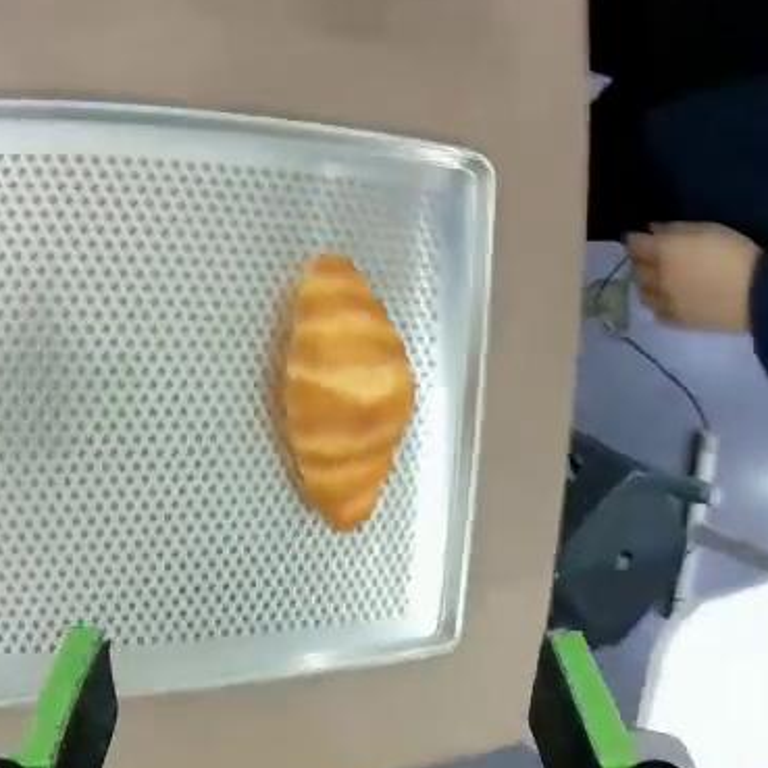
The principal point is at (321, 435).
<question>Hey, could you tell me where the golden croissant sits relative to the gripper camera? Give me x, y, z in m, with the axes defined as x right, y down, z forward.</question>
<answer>(0.012, -0.037, 0.369)</answer>
